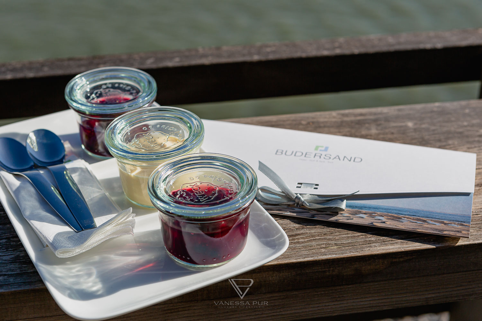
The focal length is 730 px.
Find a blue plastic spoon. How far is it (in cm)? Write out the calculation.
Pixel: (54, 162)
Opposite edges: (34, 130), (91, 227)
Size in pixels = sqrt((91 - 34)**2 + (227 - 130)**2) = 113 px
Physical size ~ 8.3 cm
Depth = focal length * physical size / size in pixels = 730 * 8.3 / 113 = 53.6 cm
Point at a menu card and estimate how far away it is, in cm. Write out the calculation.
Pixel: (360, 169)
Opposite edges: (204, 141), (470, 202)
Size in pixels = sqrt((470 - 204)**2 + (202 - 141)**2) = 273 px
Physical size ~ 20.2 cm
Depth = focal length * physical size / size in pixels = 730 * 20.2 / 273 = 54.0 cm
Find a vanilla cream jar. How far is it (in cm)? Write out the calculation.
Pixel: (150, 145)
Opposite edges: (119, 172), (189, 111)
Size in pixels = sqrt((189 - 119)**2 + (172 - 111)**2) = 93 px
Physical size ~ 6.4 cm
Depth = focal length * physical size / size in pixels = 730 * 6.4 / 93 = 50.2 cm
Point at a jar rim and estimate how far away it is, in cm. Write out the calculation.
Pixel: (198, 163)
Opposite edges: (147, 187), (257, 182)
Size in pixels = sqrt((257 - 147)**2 + (187 - 182)**2) = 110 px
Physical size ~ 6.8 cm
Depth = focal length * physical size / size in pixels = 730 * 6.8 / 110 = 45.1 cm
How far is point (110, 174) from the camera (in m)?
0.55
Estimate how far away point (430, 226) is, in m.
0.49
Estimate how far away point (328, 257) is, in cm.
47.2
